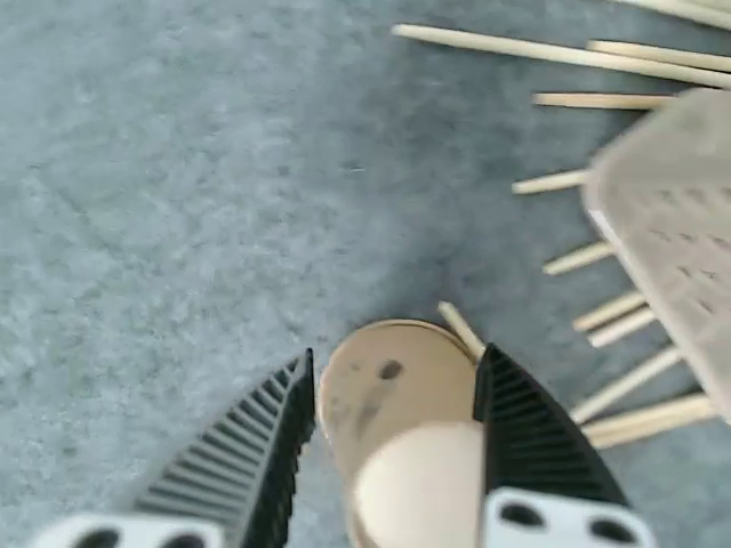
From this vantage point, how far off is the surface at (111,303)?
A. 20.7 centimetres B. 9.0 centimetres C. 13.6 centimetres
A

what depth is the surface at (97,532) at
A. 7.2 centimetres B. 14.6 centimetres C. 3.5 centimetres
A

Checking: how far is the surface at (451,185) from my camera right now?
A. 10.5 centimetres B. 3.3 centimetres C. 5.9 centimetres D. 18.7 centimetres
D

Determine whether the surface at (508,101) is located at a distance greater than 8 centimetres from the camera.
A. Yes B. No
A

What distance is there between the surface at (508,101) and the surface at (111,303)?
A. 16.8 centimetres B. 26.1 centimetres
A

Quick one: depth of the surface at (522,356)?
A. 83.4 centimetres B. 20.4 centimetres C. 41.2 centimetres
B

